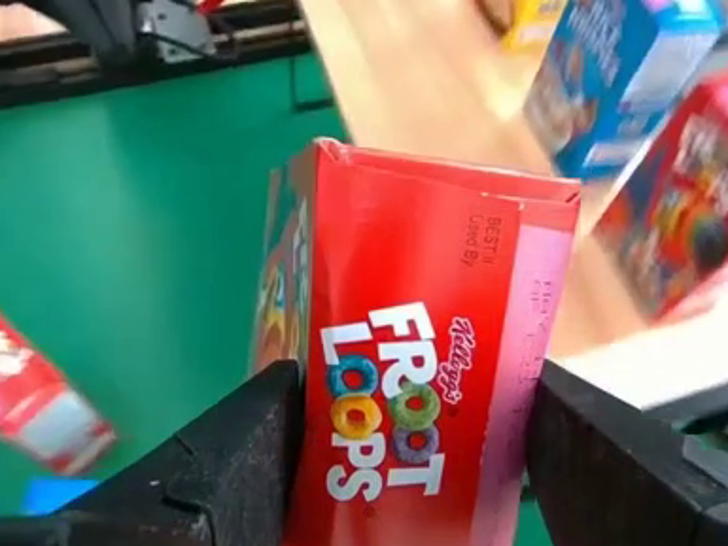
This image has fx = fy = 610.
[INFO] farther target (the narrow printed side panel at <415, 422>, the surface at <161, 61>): The surface at <161, 61>
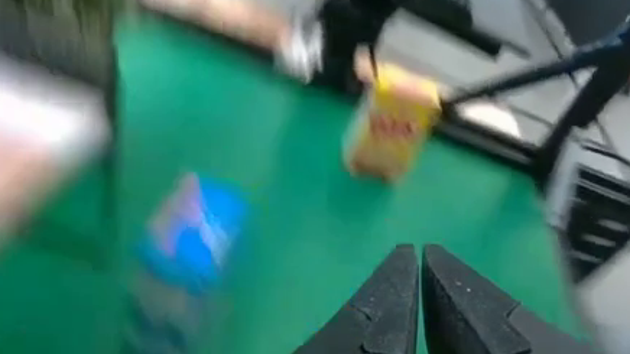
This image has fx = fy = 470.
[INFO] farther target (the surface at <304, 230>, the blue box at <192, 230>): The surface at <304, 230>
